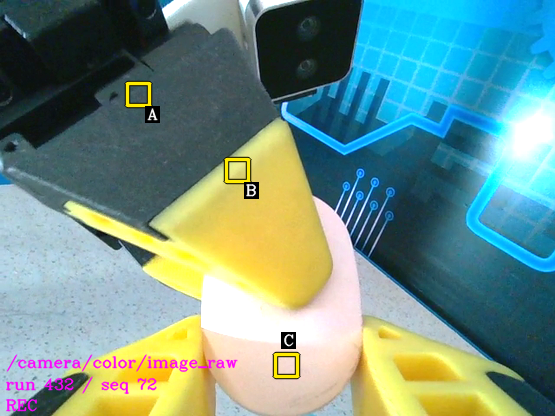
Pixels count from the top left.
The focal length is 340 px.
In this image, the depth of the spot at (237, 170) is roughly 7 cm.
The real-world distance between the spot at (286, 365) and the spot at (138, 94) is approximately 7 cm.
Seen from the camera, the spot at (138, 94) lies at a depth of 7 cm.
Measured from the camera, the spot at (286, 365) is 8 cm away.
